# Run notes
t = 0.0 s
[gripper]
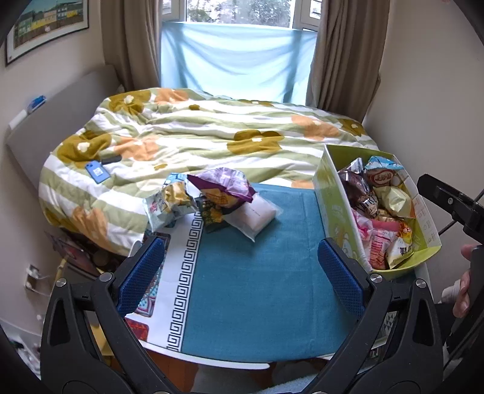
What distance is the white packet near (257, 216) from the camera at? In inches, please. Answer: 15.5
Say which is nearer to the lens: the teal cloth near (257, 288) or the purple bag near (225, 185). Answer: teal cloth
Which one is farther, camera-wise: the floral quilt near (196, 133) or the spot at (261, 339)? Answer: floral quilt near (196, 133)
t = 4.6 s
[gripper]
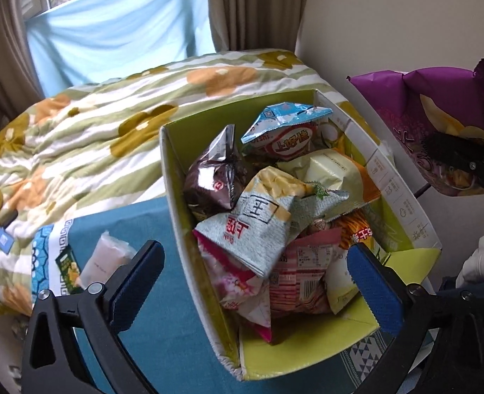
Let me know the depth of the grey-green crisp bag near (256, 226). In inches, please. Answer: 7.3
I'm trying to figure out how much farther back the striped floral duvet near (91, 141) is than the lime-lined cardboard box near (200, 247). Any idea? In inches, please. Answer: 20.1
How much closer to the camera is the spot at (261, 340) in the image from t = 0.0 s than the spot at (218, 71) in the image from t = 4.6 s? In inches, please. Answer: 23.8
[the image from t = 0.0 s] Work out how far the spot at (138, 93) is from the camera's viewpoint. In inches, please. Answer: 41.5
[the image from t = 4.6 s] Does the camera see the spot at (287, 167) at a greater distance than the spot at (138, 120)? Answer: Nope
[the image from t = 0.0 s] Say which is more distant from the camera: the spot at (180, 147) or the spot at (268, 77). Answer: spot at (268, 77)
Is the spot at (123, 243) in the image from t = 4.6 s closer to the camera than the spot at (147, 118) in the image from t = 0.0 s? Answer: Yep
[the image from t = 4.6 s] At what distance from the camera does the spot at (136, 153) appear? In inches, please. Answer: 26.3
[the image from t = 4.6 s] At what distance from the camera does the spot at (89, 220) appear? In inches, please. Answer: 14.2
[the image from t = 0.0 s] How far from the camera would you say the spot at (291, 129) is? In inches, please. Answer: 39.6
